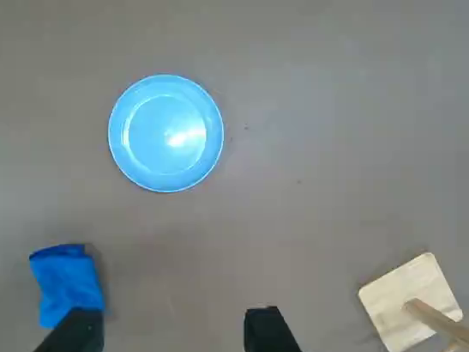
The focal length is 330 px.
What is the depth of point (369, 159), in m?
0.603
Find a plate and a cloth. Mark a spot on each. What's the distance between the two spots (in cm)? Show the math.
Plate: at (165, 133), depth ≈ 58.2 cm
Cloth: at (65, 283), depth ≈ 59.4 cm
Difference in the image plane ≈ 32.3 cm
Depth difference = 59.4 - 58.2 = 1.2 cm
Straight-line distance = √(difference in the image plane² + depth difference²) = √(32.3² + 1.2²) = 32.3 cm
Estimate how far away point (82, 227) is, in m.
0.611
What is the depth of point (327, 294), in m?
0.640
